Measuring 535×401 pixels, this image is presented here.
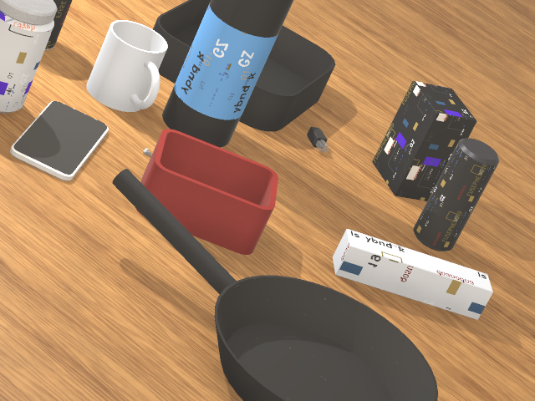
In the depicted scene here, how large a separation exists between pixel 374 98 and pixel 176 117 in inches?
16.45

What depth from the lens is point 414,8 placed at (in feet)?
9.307

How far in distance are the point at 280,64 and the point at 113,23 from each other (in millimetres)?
361

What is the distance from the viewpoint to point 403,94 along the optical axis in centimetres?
253.1

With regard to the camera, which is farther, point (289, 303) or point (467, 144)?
point (467, 144)

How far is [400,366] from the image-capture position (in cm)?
186.3

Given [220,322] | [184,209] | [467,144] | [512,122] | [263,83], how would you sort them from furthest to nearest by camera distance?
1. [512,122]
2. [263,83]
3. [467,144]
4. [184,209]
5. [220,322]

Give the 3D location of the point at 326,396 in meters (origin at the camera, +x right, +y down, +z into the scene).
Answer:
(0.058, 0.194, 1.800)

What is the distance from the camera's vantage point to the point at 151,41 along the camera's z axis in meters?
2.173

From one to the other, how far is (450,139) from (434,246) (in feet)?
0.481

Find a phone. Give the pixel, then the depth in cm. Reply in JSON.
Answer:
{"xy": [59, 140], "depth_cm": 201.2}

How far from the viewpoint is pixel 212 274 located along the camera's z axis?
1.832m

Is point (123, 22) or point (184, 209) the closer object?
point (184, 209)

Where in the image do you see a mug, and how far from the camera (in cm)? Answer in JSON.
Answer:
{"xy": [128, 67], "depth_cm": 212.0}

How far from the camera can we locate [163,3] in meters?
2.465

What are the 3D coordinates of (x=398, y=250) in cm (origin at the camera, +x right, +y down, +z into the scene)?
(14.7, 5.6, 203.9)

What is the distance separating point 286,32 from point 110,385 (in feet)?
2.820

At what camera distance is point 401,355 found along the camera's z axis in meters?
1.868

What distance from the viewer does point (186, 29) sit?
2.416 metres
